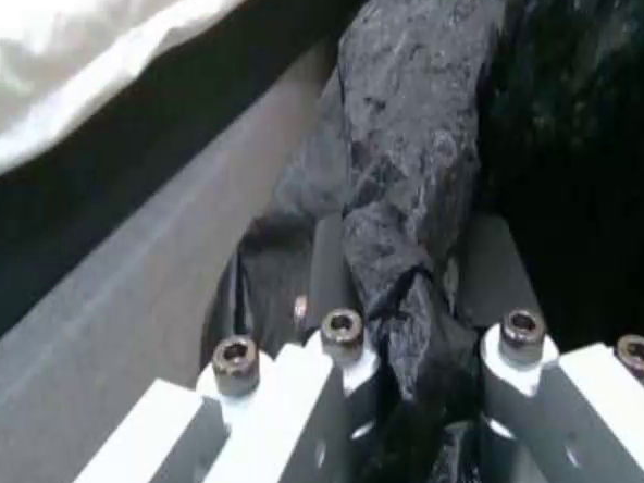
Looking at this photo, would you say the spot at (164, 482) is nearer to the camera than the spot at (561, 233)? yes
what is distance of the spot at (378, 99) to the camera Somewhere near 12.2 cm.
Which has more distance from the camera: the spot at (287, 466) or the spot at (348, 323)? I'd go with the spot at (348, 323).
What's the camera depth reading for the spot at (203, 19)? It's 51.5 cm away.
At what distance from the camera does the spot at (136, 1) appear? I'd say 43.6 cm.
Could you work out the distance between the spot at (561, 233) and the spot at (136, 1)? Just about 37.8 cm.
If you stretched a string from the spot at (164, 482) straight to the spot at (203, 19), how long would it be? ~48.3 cm
